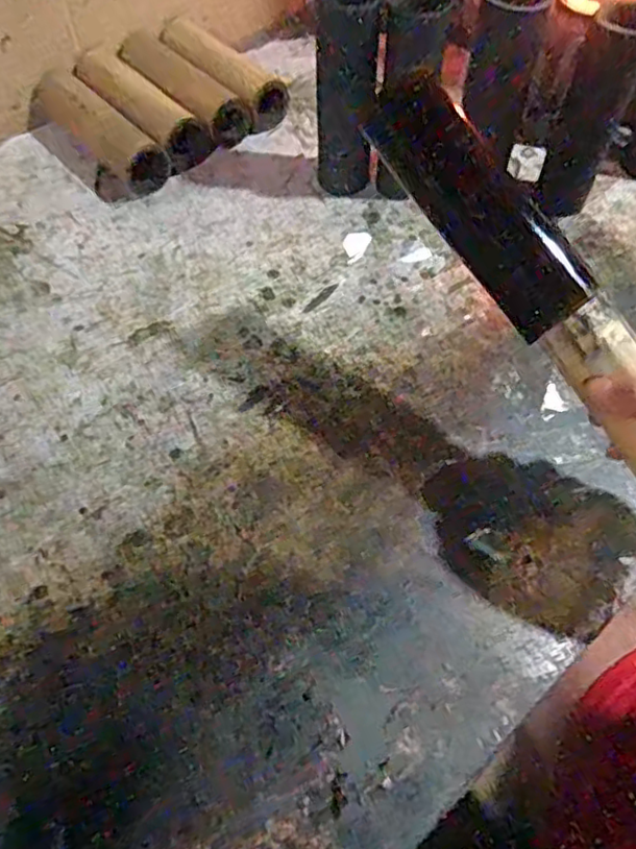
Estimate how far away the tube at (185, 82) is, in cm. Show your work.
Edges: (130, 34), (245, 137)
Actual size ~ 17.0 cm
Size in the image = sqrt((245 - 130)**2 + (137 - 34)**2) = 154 px
Focal length ~ 640 px
Distance = focal length * actual size / size in the image = 640 * 17.0 / 154 = 70.6 cm
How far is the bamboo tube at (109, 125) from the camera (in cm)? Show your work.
Edges: (42, 78), (163, 186)
Actual size ~ 16.9 cm
Size in the image = sqrt((163 - 42)**2 + (186 - 78)**2) = 162 px
Distance = focal length * actual size / size in the image = 640 * 16.9 / 162 = 66.8 cm
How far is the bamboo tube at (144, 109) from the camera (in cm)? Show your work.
Edges: (88, 50), (204, 161)
Actual size ~ 17.3 cm
Size in the image = sqrt((204 - 88)**2 + (161 - 50)**2) = 161 px
Distance = focal length * actual size / size in the image = 640 * 17.3 / 161 = 68.8 cm
